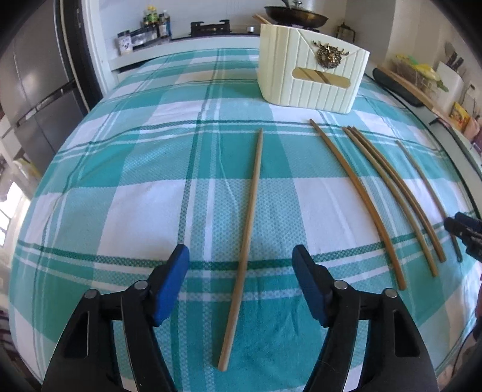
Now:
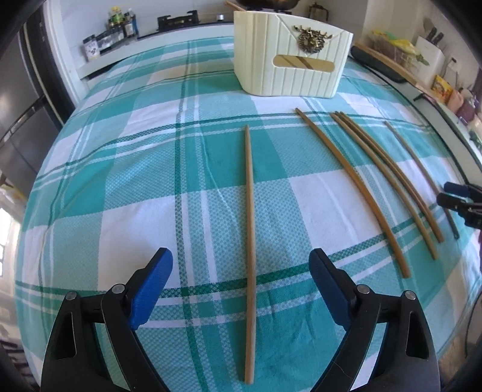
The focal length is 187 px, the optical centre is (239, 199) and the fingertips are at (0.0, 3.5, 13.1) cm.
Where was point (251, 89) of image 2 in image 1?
[270, 98]
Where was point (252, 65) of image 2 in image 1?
[272, 76]
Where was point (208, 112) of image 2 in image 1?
[228, 114]
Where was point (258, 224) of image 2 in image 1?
[258, 214]
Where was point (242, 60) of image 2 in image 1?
[264, 70]
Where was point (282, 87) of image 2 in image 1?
[299, 99]
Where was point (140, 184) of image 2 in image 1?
[156, 167]
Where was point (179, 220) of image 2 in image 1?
[186, 201]
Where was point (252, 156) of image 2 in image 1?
[262, 155]
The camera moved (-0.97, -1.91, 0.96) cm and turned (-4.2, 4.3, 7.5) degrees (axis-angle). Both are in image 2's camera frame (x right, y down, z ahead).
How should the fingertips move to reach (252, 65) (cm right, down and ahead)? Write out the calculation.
Same point in image 1: (272, 76)
Lens distortion: too large to triangulate
Depth by eye ≈ 19.9 cm
Right of the camera ≈ 1.7 cm
Down from the camera ≈ -17.6 cm
From the fingertips = (right, down, depth) - fingertips = (1.7, -17.6, 19.9) - (0.0, 3.5, 13.1) = (1.7, -21.1, 6.8) cm
Between the fingers? no
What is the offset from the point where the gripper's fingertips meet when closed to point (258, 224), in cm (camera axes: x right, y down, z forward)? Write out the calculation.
Same point in image 1: (258, 214)
Lens distortion: small
Corrected for the turn = (258, 214) rotated by (4.2, -4.3, -7.5) degrees = (245, 199)
Shift in y = 199 - 224 = -25 px
Pixels from centre = 199 - 199 = 0 px
Depth = (focal length · move down - pixels from centre · move ahead) / shift = (187 · (-1.91) - 0 · 0.96) / (-25) = (-357.17 - 0) / (-25) = -357.17 / (-25) = 14.3 cm
Right of the camera = (x - centre x) · depth / focal length = (258 - 239) · 14.3 / 187 = 1.5 cm
Down from the camera = (y - centre y) · depth / focal length = (224 - 199) · 14.3 / 187 = 1.9 cm
From the fingertips = (right, down, depth) - fingertips = (1.5, 1.9, 14.3) - (0.0, 3.5, 13.1) = (1.5, -1.6, 1.2) cm
Between the fingers? no
